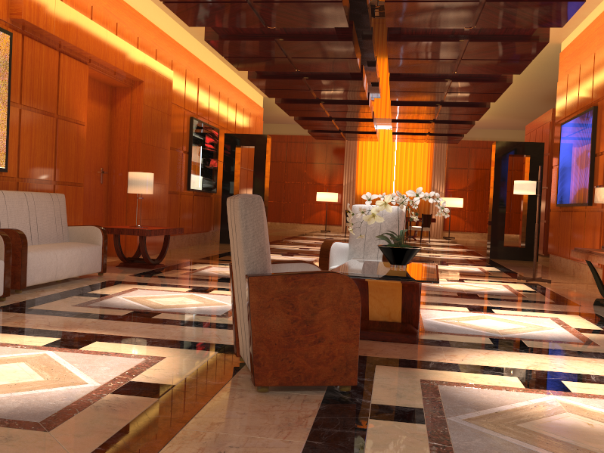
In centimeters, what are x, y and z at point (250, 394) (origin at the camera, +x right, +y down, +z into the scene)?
(-25, 81, 322)

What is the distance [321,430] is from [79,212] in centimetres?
674

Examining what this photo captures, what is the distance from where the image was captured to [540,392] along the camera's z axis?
354 cm

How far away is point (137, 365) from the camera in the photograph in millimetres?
3660

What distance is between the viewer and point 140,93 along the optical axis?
10278 millimetres

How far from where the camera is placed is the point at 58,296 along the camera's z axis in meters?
6.04

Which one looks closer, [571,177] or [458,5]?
[458,5]

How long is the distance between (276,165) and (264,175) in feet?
38.6

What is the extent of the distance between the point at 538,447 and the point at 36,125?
21.6 ft

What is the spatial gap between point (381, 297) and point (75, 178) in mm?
5278

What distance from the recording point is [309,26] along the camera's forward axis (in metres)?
8.76

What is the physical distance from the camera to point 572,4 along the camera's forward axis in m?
7.44

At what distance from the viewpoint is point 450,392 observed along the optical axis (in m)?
3.46

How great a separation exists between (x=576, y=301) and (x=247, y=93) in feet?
40.3

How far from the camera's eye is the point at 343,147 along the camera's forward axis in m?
26.3

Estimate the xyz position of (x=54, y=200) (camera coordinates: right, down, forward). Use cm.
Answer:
(-277, -30, 741)

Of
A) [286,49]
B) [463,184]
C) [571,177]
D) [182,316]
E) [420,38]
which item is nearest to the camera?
[182,316]

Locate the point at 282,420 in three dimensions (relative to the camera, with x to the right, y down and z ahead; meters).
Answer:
(-0.08, 0.83, 2.86)

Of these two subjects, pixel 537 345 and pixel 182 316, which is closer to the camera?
pixel 537 345

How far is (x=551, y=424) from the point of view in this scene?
3007 millimetres

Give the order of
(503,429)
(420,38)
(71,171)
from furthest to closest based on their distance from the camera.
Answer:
(420,38)
(71,171)
(503,429)

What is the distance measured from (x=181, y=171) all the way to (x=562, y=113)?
7034mm
